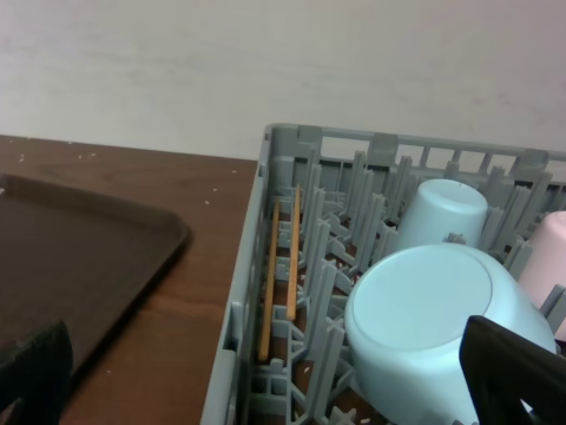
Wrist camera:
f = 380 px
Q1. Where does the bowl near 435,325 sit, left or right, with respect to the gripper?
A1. right

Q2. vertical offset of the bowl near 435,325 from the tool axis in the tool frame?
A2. down 70 millimeters

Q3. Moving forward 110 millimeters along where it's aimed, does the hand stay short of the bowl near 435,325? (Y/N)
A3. N

